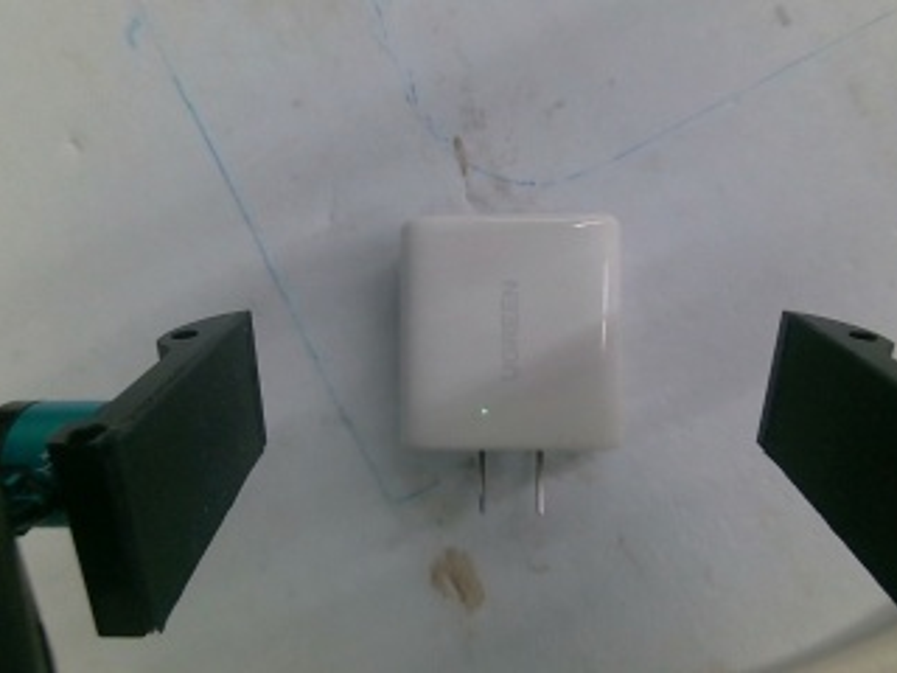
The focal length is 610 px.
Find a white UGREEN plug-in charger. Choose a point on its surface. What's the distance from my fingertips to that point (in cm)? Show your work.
Where the fingertips would meet: at (509, 377), depth ≈ 11.4 cm
White UGREEN plug-in charger: at (508, 281), depth ≈ 12.4 cm
Ahead = object depth - fingertip depth = 12.4 - 11.4 = 1.0 cm
Right of the fingertips ≈ 0.1 cm
Down from the fingertips ≈ -1.9 cm
Distance = √(ahead² + right² + down²) = √(1.0² + 0.1² + (-1.9)²) = 2.1 cm
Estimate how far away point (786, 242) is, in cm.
14.7
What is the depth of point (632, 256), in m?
0.149
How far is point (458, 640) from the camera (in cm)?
14.8
